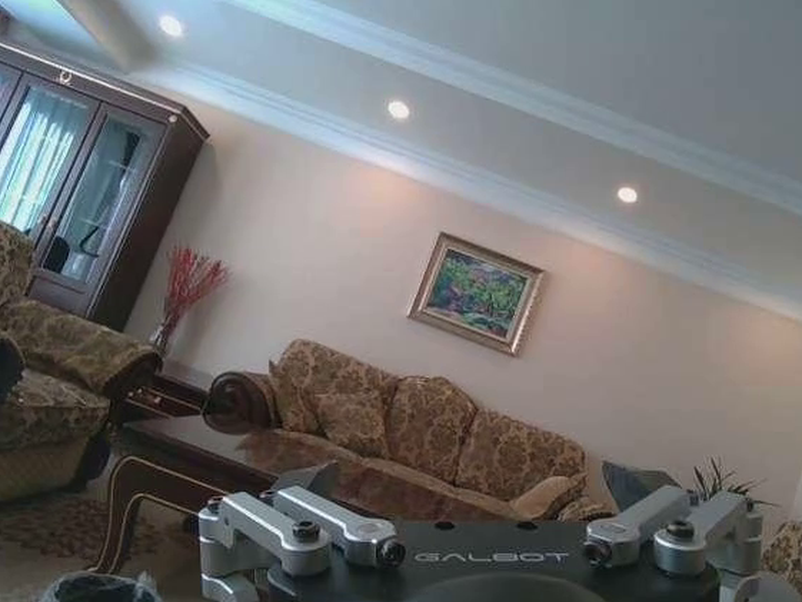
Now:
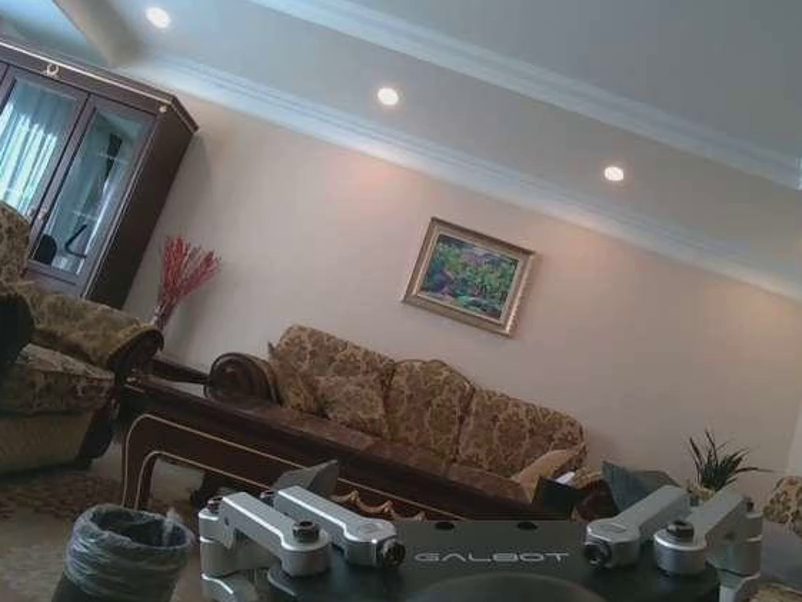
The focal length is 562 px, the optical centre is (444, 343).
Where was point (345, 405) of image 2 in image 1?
[344, 424]
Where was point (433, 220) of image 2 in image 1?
[442, 235]
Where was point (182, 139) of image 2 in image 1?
[192, 147]
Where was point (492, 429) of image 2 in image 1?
[493, 452]
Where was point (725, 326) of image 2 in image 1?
[737, 352]
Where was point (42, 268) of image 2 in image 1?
[51, 276]
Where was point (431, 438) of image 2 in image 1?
[430, 459]
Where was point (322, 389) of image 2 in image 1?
[322, 407]
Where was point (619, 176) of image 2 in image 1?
[633, 197]
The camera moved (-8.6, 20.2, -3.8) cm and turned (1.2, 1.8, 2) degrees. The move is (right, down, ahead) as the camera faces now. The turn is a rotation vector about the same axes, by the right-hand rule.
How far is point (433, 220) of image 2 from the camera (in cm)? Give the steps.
In image 1: (442, 235)
Lens distortion: small
With the camera's turn undone = (442, 235) rotated by (-1.2, -1.8, -2) degrees = (421, 248)
Disparity in y = 248 - 220 = 28 px
Pixels from centre = 248 - 343 = -95 px
Depth = (focal length * move down - pixels from centre * move ahead) / disparity = (562 * 20.2 - (-95) * (-3.8)) / 28 = (11352.4 - 361) / 28 = 10991.4 / 28 = 392.6 cm
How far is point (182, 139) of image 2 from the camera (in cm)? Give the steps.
In image 1: (192, 147)
Lens distortion: small
With the camera's turn undone = (192, 147) rotated by (-1.2, -1.8, -2) degrees = (166, 167)
Disparity in y = 167 - 139 = 28 px
Pixels from centre = 167 - 343 = -176 px
Depth = (focal length * move down - pixels from centre * move ahead) / disparity = (562 * 20.2 - (-176) * (-3.8)) / 28 = (11352.4 - 668.8) / 28 = 10683.6 / 28 = 381.6 cm
